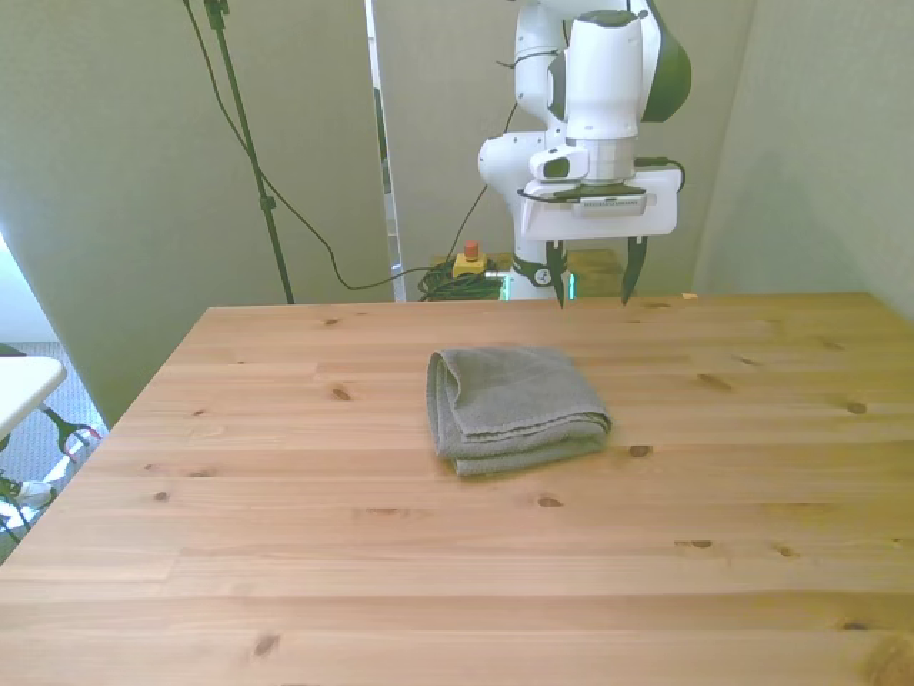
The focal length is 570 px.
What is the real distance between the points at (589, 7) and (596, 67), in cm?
26.5
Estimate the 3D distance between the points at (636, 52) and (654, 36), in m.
0.15
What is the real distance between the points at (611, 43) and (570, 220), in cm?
20.0
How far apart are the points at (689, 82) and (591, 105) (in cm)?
16.8
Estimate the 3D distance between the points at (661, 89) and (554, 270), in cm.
25.5
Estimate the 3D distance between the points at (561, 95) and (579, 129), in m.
0.06
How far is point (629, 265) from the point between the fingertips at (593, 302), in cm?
7.1
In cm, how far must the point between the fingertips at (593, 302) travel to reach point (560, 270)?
7.2
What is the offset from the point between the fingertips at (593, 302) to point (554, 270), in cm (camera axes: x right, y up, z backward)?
-5.9, 4.0, 3.1
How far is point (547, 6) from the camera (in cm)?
83.2
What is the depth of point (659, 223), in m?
0.71
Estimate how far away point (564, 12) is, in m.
0.83
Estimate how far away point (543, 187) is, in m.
0.69
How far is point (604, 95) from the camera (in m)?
0.62
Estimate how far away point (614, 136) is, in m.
0.65
